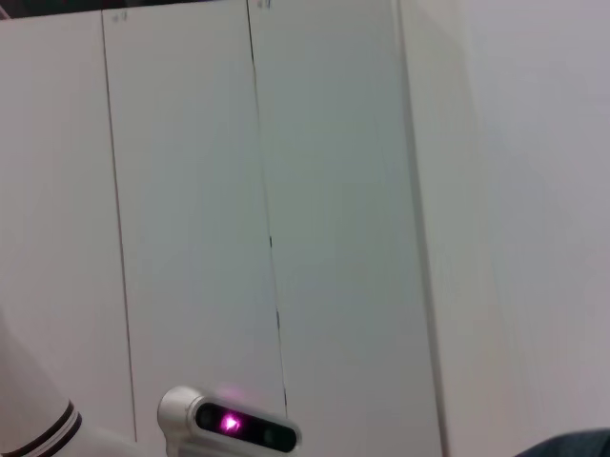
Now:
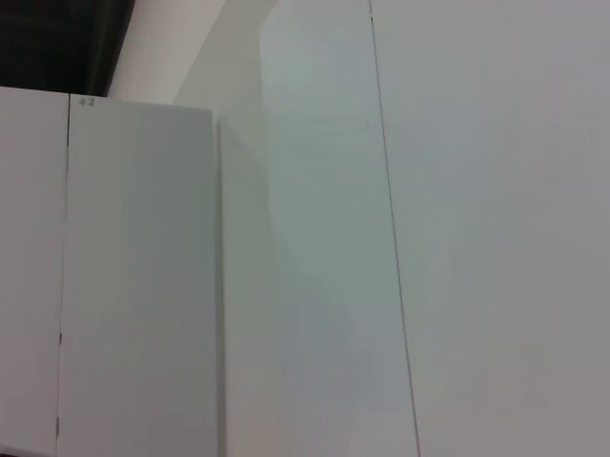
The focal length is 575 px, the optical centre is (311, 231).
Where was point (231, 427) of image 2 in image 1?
[440, 317]
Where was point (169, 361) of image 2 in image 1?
[371, 255]
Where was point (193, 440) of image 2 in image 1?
[403, 329]
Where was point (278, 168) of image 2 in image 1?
[476, 33]
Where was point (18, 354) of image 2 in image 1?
[237, 254]
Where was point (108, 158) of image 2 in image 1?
[291, 57]
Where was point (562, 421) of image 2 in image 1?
out of view
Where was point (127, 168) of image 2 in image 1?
[310, 65]
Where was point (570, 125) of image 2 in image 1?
out of view
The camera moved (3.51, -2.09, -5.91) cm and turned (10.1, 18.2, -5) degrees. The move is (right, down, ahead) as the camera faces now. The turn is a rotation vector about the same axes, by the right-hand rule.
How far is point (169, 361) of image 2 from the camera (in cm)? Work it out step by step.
Same point in image 1: (371, 255)
Lens distortion: small
Corrected for the turn = (371, 255) rotated by (-10.1, -18.2, 5) degrees = (178, 358)
Shift in x = 178 − 169 = 9 px, too small to triangulate
Estimated depth ≈ 153.8 cm
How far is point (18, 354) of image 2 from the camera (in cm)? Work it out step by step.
Same point in image 1: (237, 254)
Lens distortion: small
Corrected for the turn = (237, 254) rotated by (-10.1, -18.2, 5) degrees = (25, 350)
Shift in x = 25 − 18 = 7 px, too small to triangulate
Estimated depth ≈ 143.1 cm
